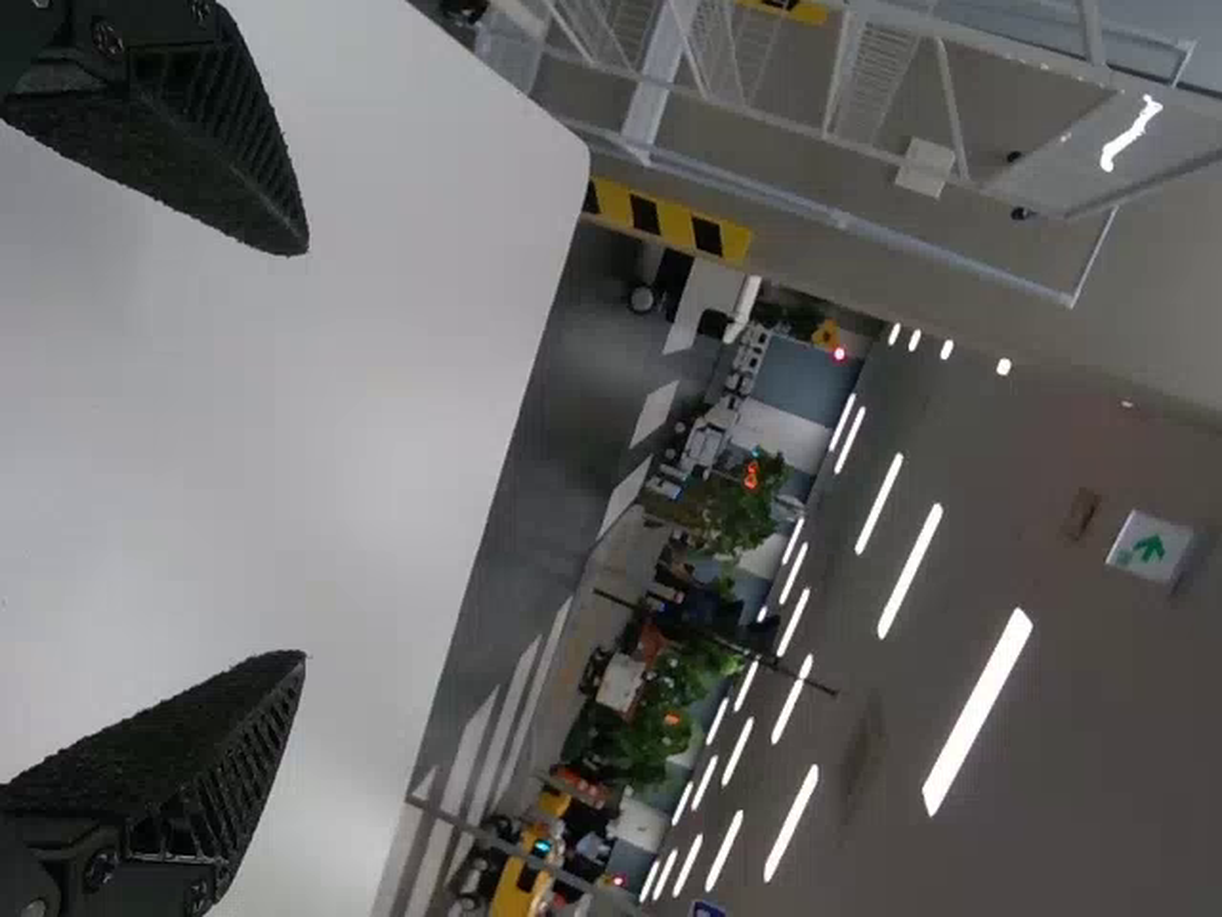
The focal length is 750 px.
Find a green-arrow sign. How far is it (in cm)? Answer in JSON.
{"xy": [1152, 547], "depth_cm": 278.2}
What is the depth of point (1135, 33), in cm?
171.6
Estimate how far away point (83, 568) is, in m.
0.253
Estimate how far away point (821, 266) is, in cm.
201.6
